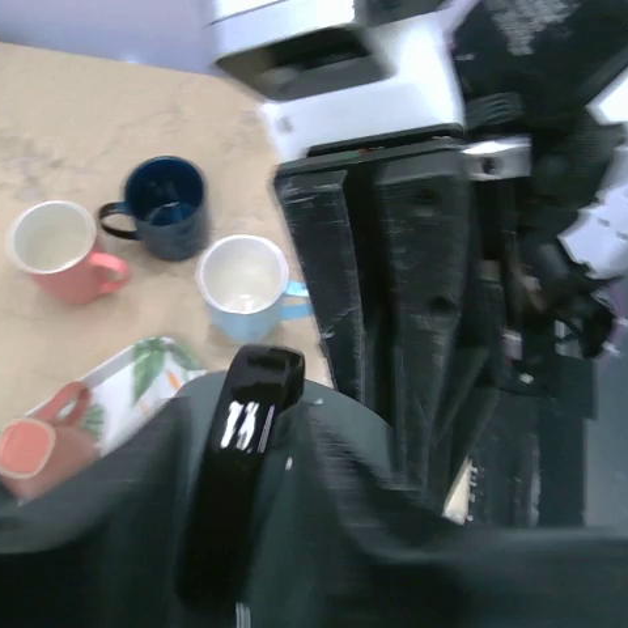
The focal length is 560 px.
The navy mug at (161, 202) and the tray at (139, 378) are 0.21 meters apart.
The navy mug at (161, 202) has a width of 0.10 meters.
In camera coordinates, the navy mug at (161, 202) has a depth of 0.65 meters.
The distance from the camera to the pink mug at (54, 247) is 0.60 meters.
